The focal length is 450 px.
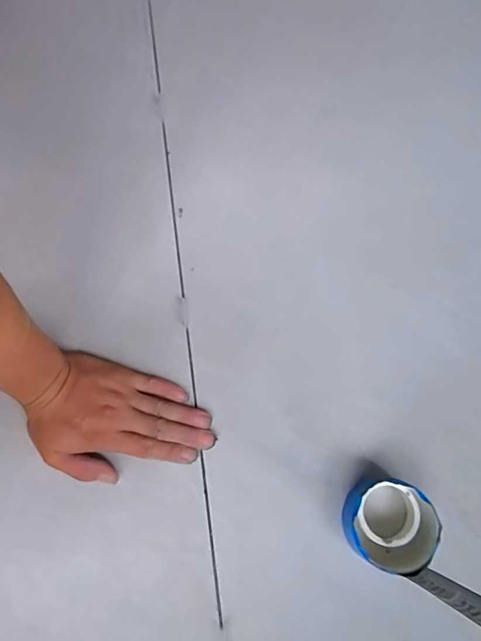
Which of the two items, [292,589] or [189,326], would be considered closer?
[292,589]

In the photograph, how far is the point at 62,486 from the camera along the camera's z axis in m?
0.446

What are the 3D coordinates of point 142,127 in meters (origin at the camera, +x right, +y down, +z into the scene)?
(-0.125, -0.246, 0.574)

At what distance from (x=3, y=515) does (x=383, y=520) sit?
0.361 meters

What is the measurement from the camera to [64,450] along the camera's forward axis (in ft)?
1.359

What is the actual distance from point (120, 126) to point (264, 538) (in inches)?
20.44

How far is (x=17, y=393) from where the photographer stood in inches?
15.88

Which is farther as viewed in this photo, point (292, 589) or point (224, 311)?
point (224, 311)

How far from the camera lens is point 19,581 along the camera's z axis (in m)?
0.411

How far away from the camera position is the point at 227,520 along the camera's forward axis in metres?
0.431

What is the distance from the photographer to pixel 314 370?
1.570 ft

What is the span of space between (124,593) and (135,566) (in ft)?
0.076

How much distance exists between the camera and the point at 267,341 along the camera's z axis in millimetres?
491

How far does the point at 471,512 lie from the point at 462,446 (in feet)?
0.201

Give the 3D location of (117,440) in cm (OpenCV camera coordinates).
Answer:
(-11.7, 11.3, 42.7)

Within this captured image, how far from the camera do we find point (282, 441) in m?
0.455

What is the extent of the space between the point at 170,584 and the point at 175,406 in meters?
0.160

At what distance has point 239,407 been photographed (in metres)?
0.464

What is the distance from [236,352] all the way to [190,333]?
0.054m

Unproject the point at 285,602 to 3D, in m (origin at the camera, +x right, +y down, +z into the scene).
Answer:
(0.040, 0.253, 0.404)
